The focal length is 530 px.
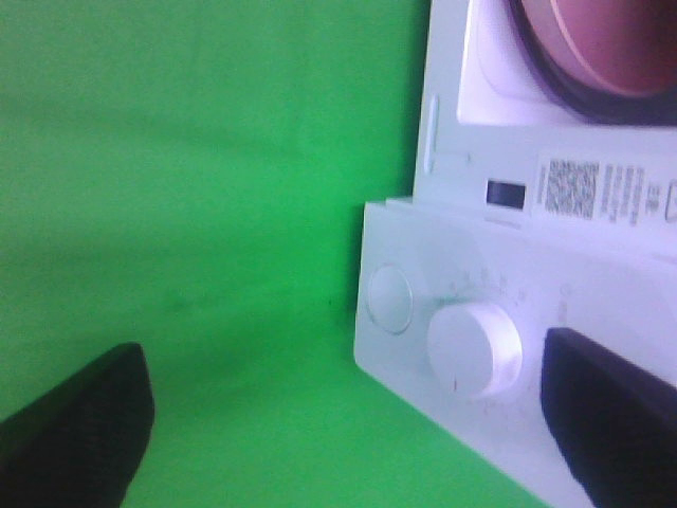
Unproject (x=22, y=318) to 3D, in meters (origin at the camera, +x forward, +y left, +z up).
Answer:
(0.208, 0.123, -0.032)

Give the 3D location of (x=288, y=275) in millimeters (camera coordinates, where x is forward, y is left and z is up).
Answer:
(277, 27, -21)

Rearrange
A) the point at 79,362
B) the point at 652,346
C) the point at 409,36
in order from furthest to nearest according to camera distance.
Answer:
the point at 409,36, the point at 652,346, the point at 79,362

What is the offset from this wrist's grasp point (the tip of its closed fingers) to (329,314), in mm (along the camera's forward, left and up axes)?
(179, 6, -14)

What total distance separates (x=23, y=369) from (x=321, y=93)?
0.579 ft

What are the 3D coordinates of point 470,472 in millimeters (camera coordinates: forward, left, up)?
(422, -104, -188)

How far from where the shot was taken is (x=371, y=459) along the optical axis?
0.350 metres

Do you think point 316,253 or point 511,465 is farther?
point 316,253

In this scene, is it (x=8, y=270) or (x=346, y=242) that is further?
(x=346, y=242)

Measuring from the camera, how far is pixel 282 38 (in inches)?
9.50

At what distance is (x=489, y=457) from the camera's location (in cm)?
22.0

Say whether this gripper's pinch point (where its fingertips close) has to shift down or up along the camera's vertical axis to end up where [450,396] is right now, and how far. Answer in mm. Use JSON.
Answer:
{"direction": "down", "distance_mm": 41}

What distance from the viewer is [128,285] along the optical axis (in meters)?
0.228

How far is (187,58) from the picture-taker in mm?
219

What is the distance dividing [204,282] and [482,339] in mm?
128

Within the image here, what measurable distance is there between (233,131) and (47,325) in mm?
111

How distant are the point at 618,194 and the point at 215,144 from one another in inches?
6.32

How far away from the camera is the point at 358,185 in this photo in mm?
289

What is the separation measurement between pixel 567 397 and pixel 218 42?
190 millimetres

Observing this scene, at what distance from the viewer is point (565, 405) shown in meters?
0.108

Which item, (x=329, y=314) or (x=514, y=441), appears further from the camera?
(x=329, y=314)

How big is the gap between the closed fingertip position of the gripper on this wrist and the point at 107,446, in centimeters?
5.0

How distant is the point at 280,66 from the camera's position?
24.4cm

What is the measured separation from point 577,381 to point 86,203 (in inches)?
7.29

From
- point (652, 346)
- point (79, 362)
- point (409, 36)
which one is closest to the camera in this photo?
point (79, 362)

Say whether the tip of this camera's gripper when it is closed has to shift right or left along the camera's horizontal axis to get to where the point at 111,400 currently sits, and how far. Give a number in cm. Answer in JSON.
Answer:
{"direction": "left", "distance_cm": 4.6}

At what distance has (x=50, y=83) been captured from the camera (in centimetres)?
19.3
